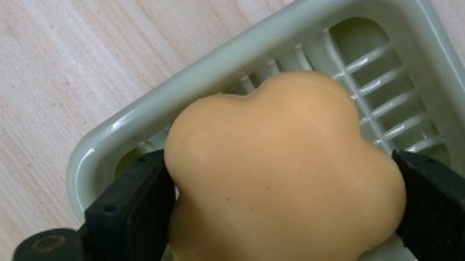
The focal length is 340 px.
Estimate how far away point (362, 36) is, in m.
0.113
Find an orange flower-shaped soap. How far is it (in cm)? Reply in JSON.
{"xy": [291, 203], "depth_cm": 7.5}
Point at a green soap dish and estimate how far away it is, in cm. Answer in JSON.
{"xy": [359, 31], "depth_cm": 11.2}
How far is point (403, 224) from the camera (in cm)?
9.0
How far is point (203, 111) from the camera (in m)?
0.077
